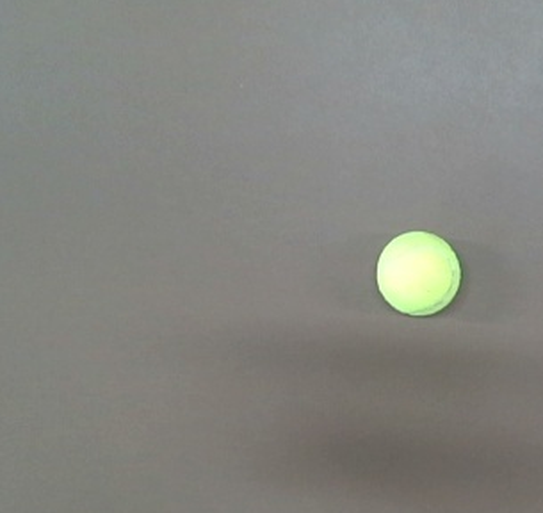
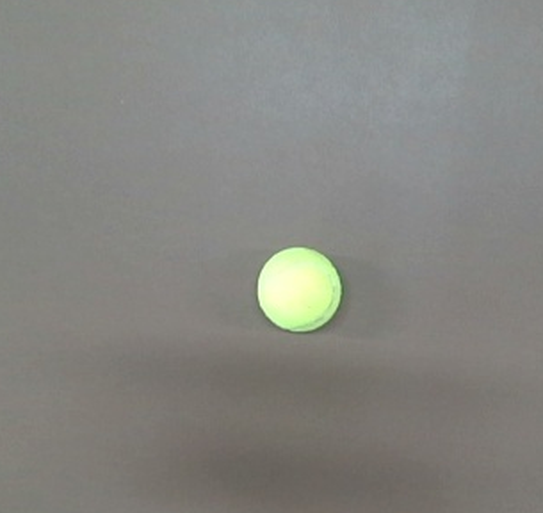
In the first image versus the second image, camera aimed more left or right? Left
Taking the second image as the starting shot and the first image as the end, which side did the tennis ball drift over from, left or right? Left
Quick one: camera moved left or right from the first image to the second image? Right
